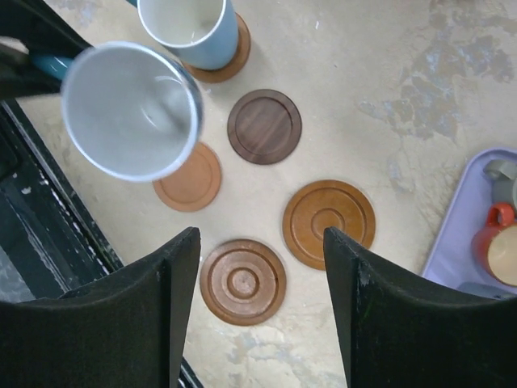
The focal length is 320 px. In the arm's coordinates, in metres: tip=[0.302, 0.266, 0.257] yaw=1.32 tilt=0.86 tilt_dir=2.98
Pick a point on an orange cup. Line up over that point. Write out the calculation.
Orange cup: pixel (494, 244)
Spot straight below the gripper: (284, 202)
Gap right in the picture ≈ 0.212 m
Gap up in the picture ≈ -0.039 m
Picture right, in the arm's axes = (cos(yaw), sin(yaw)) = (cos(1.32), sin(1.32)) = (0.248, 0.969)
Picture up, in the arm's axes = (-sin(yaw), cos(yaw)) = (-0.969, 0.248)
Move = gap right · picture right + gap up · picture up = 0.212 · (0.248, 0.969) + (-0.039) · (-0.969, 0.248) = (0.090, 0.196) m
Target = tip + move = (0.302, 0.266) + (0.090, 0.196) = (0.392, 0.462) m
Length of the move = √(0.090² + 0.196²) = 0.216 m
Lined up already (within 0.02 m)? 0.216 ≥ 0.02, so no
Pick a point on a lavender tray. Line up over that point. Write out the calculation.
Lavender tray: pixel (451, 266)
Spot straight below the gripper: (284, 202)
Gap right in the picture ≈ 0.196 m
Gap up in the picture ≈ -0.075 m
Picture right, in the arm's axes = (cos(yaw), sin(yaw)) = (cos(1.32), sin(1.32)) = (0.248, 0.969)
Picture up, in the arm's axes = (-sin(yaw), cos(yaw)) = (-0.969, 0.248)
Move = gap right · picture right + gap up · picture up = 0.196 · (0.248, 0.969) + (-0.075) · (-0.969, 0.248) = (0.121, 0.171) m
Target = tip + move = (0.302, 0.266) + (0.121, 0.171) = (0.423, 0.437) m
Length of the move = √(0.121² + 0.171²) = 0.209 m
Lined up already (within 0.02 m)? 0.209 ≥ 0.02, so no
